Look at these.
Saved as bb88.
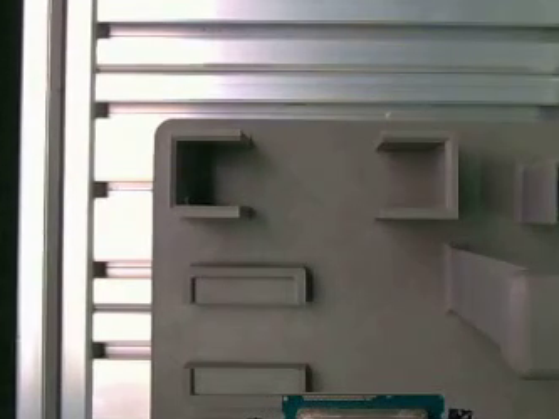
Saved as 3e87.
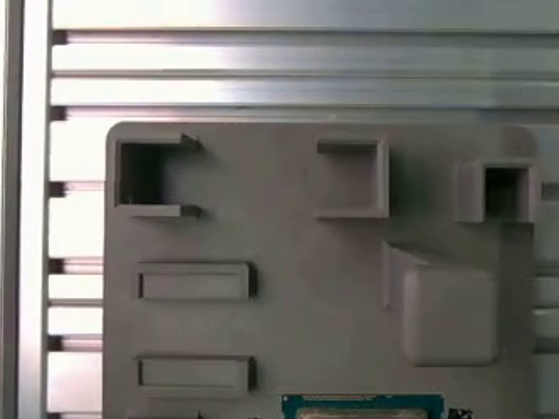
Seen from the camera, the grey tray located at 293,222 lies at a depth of 34cm.
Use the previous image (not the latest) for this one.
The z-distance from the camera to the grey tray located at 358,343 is 32cm.
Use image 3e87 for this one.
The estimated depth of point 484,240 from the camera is 33cm.
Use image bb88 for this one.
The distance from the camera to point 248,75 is 33cm.
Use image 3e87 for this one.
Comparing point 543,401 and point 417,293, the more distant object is point 543,401.
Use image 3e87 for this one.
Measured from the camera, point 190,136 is 34cm away.
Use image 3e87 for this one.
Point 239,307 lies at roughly 34cm from the camera.
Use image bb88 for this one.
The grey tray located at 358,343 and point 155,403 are 10cm apart.
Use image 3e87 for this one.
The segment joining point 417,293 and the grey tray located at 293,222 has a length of 15cm.
